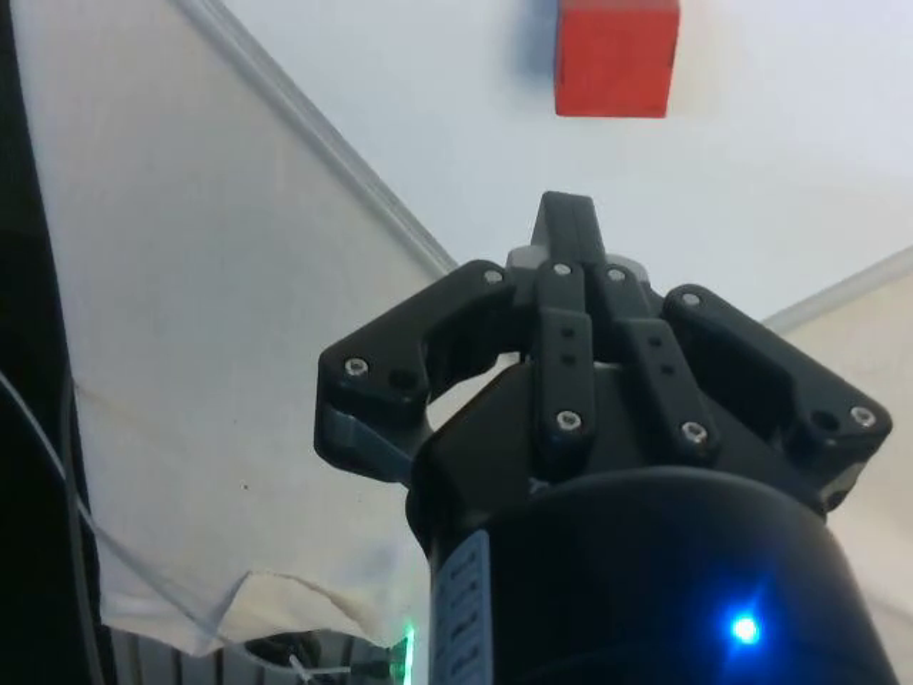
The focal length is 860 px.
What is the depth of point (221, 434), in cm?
63.1
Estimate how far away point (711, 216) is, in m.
0.490
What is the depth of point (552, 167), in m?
0.474
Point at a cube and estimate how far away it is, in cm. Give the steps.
Pixel: (616, 59)
Edges: (558, 58), (674, 58)
Apparent size = 674 − 558 = 116 px
Physical size ≈ 4.8 cm
Depth = focal length × physical size ÷ apparent size = 860 × 4.8 ÷ 116 = 35.6 cm
